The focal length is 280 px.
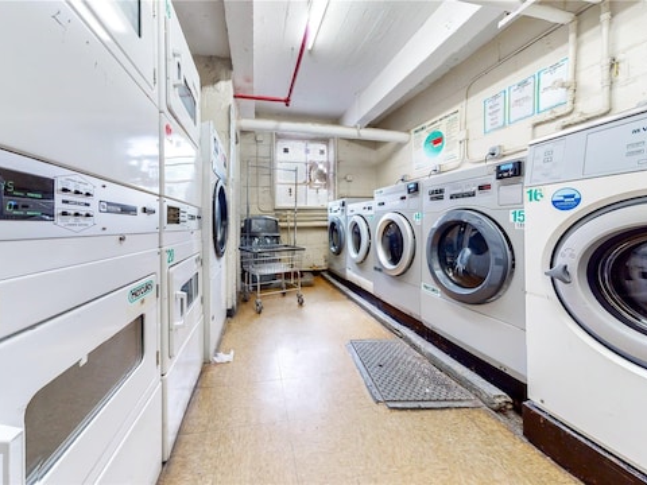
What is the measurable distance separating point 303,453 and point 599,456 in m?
0.97

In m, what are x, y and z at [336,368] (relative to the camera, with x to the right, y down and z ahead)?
(0.06, 0.77, 1.76)

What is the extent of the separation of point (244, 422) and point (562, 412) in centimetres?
122

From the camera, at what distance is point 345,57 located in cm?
298

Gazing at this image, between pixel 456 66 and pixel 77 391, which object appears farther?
pixel 456 66

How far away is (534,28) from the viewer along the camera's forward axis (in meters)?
2.37

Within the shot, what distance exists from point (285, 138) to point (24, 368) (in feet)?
14.5

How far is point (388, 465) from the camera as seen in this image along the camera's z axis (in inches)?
42.6

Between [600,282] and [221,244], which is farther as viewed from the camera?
[221,244]

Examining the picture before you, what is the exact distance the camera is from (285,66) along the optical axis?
3040 mm

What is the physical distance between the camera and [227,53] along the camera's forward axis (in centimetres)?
249

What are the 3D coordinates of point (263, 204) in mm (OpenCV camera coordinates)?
(-955, -586, 4284)

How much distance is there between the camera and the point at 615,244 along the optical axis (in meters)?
1.00

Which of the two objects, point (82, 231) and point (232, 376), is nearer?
point (82, 231)

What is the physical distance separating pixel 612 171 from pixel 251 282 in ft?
10.5

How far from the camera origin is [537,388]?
1.19 metres

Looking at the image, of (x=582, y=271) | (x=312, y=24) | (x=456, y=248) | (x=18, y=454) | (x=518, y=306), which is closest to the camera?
(x=18, y=454)

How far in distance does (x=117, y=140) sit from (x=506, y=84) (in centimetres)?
305

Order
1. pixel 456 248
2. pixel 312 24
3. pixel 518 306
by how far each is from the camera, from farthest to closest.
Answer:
pixel 312 24 > pixel 456 248 > pixel 518 306

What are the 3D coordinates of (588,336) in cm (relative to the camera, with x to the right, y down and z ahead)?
(85, 30, 102)

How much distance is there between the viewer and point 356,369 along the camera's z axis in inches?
68.8

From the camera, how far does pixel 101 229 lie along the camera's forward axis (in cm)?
57

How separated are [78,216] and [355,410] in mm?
1361
